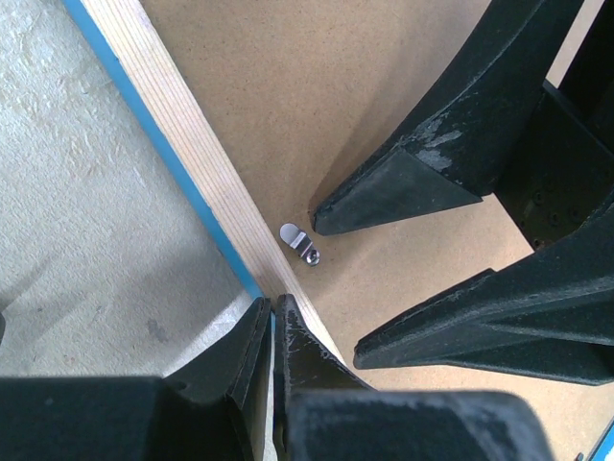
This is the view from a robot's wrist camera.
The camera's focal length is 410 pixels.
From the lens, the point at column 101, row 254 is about 134 millimetres away.
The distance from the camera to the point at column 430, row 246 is 202 millimetres.
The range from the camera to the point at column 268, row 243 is 144 millimetres.
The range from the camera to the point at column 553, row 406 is 287 millimetres.
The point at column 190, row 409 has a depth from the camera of 41 millimetres.
